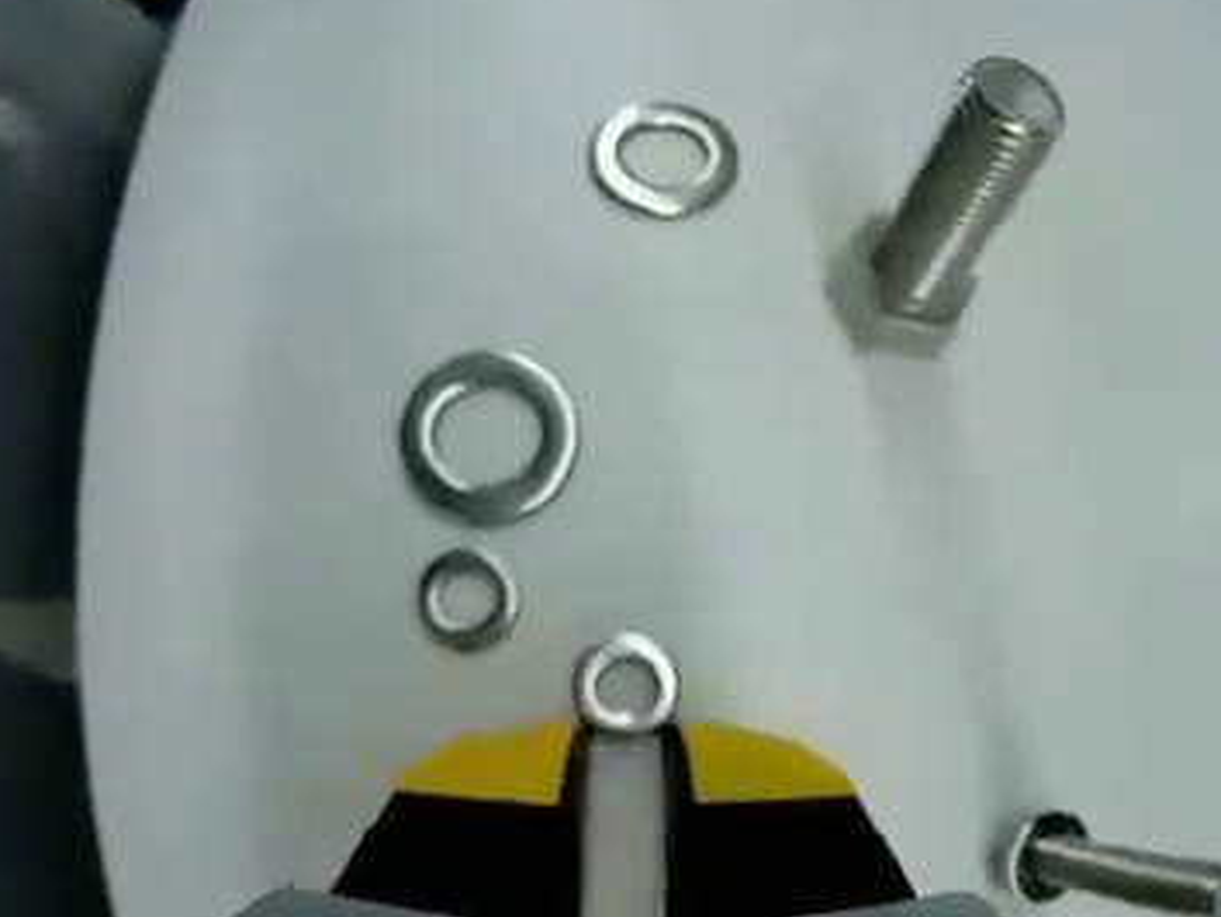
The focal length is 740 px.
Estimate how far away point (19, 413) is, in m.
0.16
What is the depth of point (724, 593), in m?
0.13
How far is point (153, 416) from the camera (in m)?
0.15
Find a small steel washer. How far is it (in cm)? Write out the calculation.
Pixel: (627, 683)
Edges: (575, 685), (676, 685)
Apparent size = 676 - 575 = 101 px
True size ~ 1.8 cm
Depth = focal length * true size / apparent size = 740 * 1.8 / 101 = 13.2 cm
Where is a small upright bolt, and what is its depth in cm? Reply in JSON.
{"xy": [1125, 873], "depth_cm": 7.8}
